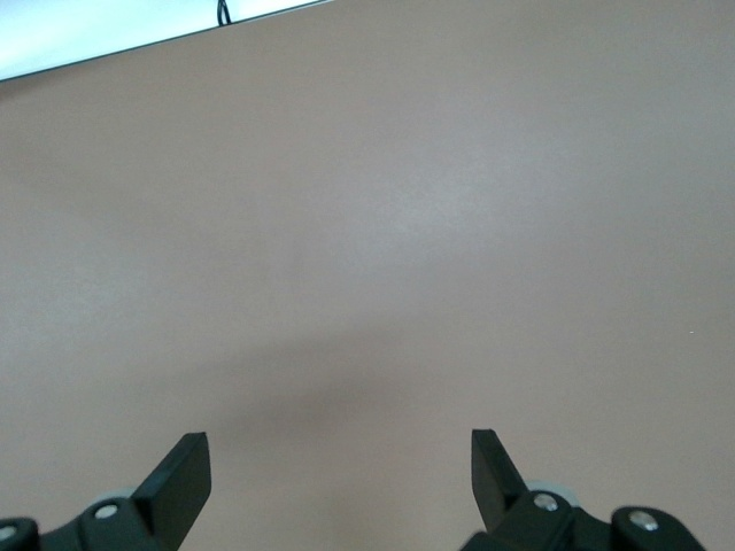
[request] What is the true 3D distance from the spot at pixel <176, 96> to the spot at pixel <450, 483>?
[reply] 70 centimetres
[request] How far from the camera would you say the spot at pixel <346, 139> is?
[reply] 64 centimetres
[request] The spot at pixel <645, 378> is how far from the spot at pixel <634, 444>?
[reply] 10 centimetres
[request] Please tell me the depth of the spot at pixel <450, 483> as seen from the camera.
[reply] 65 centimetres
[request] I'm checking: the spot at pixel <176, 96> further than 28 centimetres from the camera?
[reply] yes
